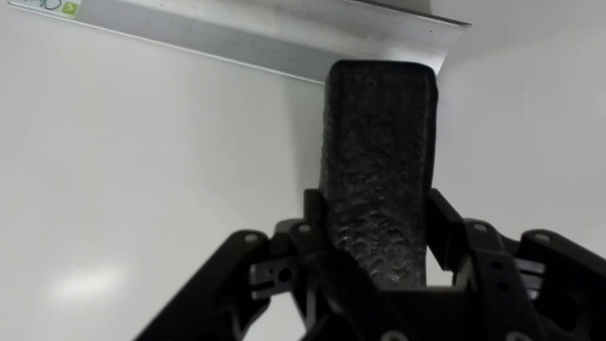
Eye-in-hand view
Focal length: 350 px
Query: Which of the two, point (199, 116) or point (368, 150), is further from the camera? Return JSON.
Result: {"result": "point (199, 116)"}
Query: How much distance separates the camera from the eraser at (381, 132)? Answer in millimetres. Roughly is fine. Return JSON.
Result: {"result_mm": 149}
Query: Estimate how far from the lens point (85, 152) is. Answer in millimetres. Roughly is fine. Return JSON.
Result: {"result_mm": 245}
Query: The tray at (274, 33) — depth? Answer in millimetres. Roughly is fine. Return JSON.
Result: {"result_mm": 244}
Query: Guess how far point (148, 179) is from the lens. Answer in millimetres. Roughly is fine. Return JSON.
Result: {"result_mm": 243}
